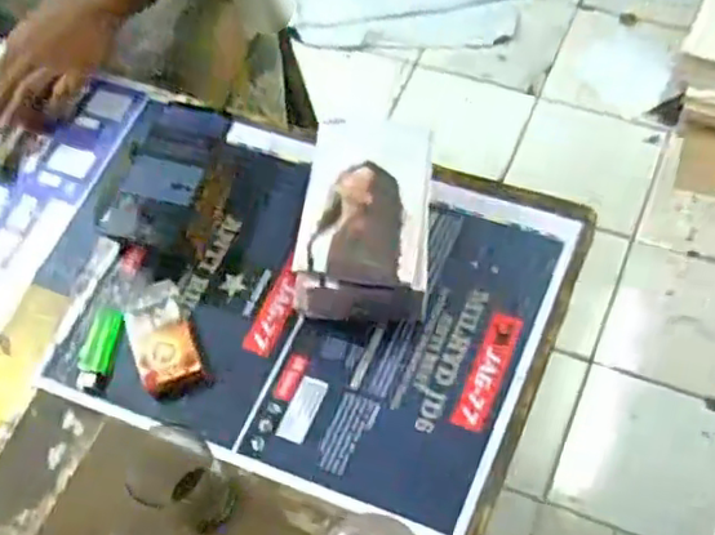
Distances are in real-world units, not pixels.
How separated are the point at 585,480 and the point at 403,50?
1018 mm

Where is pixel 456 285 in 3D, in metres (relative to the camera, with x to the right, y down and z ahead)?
(0.092, 0.020, 0.707)

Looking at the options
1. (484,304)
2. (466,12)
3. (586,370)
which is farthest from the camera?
(466,12)

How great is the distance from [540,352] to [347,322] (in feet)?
0.579

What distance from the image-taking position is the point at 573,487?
49.33 inches

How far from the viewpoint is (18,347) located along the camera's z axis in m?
0.717

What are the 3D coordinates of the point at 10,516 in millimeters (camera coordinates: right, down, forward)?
(-293, 212, 633)

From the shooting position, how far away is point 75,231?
78.8cm

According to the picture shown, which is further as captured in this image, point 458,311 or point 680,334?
point 680,334

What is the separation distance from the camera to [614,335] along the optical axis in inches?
55.07

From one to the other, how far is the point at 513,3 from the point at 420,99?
1.046ft

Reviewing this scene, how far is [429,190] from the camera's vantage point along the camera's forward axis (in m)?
0.769

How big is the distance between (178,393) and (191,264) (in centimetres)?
12.4

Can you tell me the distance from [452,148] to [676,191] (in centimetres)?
45.9

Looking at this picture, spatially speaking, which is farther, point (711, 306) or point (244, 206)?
point (711, 306)

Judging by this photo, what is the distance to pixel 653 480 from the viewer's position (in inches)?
48.87

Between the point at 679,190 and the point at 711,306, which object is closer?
the point at 711,306

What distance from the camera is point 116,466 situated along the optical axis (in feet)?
2.129

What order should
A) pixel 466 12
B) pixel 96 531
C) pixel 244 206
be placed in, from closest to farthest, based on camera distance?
pixel 96 531
pixel 244 206
pixel 466 12

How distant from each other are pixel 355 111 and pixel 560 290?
3.338 feet

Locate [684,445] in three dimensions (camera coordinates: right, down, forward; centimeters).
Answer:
(56.8, 30.8, 126.4)

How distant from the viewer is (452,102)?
5.560ft

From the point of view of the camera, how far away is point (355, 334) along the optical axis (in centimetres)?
69.9
